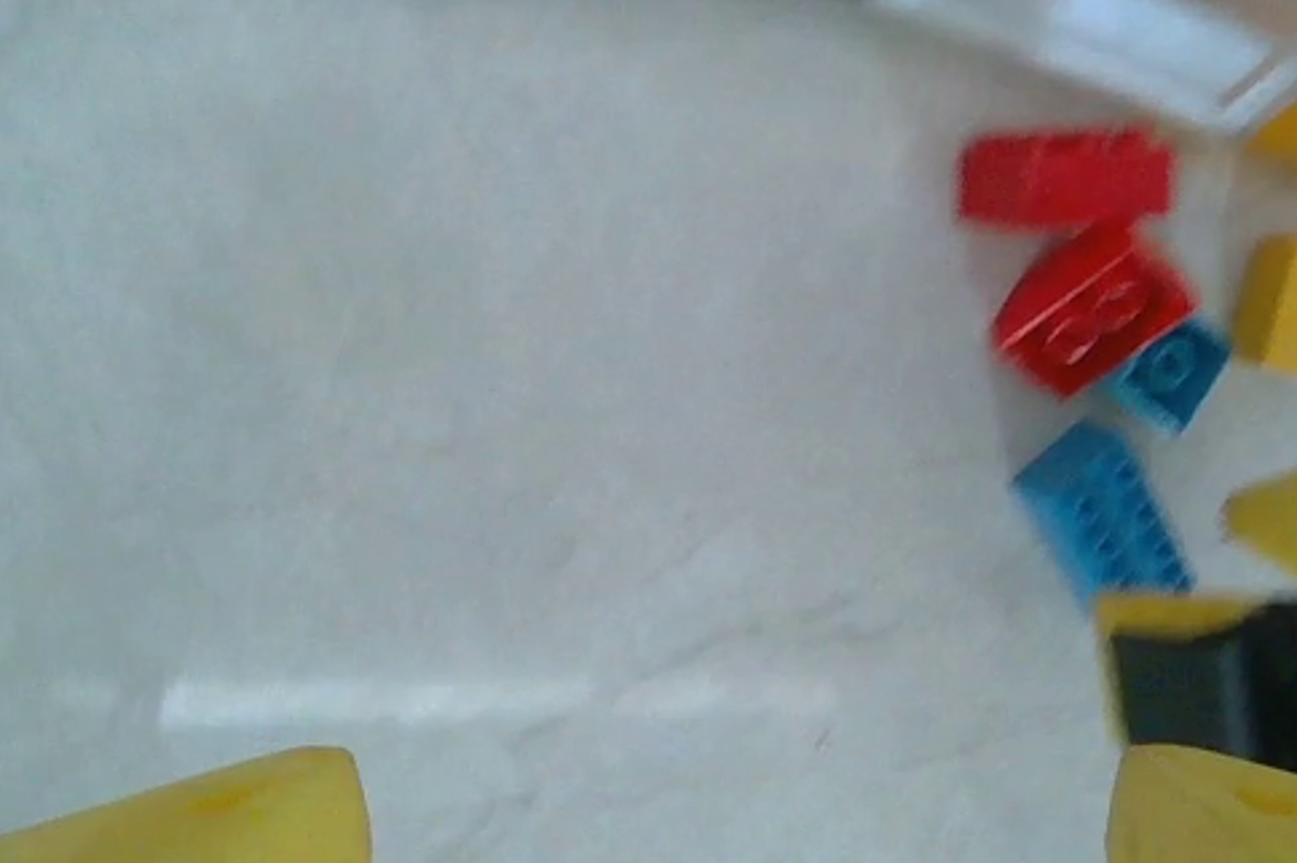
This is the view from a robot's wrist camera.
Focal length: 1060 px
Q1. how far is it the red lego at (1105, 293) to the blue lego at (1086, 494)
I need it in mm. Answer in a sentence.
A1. The direct distance between the red lego at (1105, 293) and the blue lego at (1086, 494) works out to 60 mm.

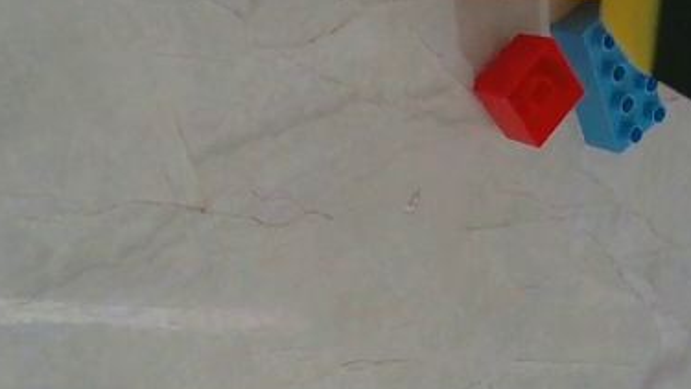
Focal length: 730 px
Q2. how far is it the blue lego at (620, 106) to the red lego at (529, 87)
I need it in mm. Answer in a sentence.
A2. The direct distance between the blue lego at (620, 106) and the red lego at (529, 87) works out to 51 mm.

